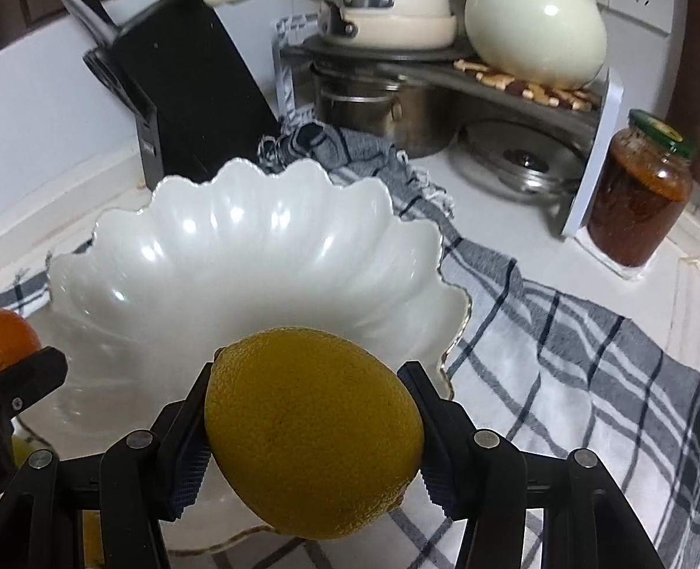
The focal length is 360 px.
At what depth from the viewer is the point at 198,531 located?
11.8 centimetres

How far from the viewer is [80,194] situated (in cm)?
34.7

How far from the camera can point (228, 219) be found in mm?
292

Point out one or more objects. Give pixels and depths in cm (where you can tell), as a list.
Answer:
- yellow lemon (314, 433): 7.2 cm
- checked cloth (569, 340): 23.5 cm
- sauce jar (640, 191)

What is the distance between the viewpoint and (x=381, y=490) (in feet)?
0.234

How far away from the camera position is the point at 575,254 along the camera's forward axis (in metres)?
0.317

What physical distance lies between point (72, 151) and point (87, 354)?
28.8 centimetres

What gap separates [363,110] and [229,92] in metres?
0.149

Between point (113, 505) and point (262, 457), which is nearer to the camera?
point (113, 505)

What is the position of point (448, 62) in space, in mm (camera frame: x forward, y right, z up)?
(320, 111, 232)

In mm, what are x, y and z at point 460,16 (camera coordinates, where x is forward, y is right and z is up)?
(343, 149, 330)

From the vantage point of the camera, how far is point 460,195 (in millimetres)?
376

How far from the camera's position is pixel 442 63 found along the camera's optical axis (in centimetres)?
32.0

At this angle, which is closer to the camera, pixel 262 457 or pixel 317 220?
pixel 262 457

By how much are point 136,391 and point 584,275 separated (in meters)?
0.393

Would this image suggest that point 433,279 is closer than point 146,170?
Yes

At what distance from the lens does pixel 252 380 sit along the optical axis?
0.080m

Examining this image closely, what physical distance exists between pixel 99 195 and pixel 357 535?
1.501 ft
